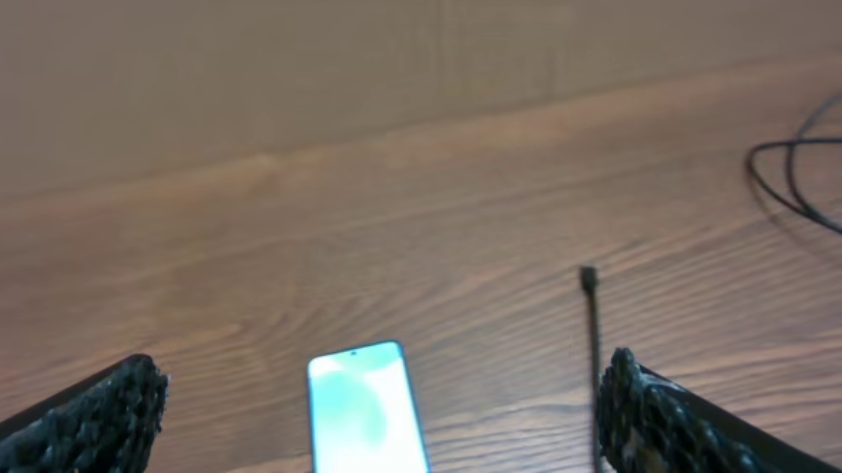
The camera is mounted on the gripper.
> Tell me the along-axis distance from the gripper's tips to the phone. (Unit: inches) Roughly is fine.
6 inches
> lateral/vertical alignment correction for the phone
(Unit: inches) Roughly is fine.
Left: 1 inch, down: 8 inches
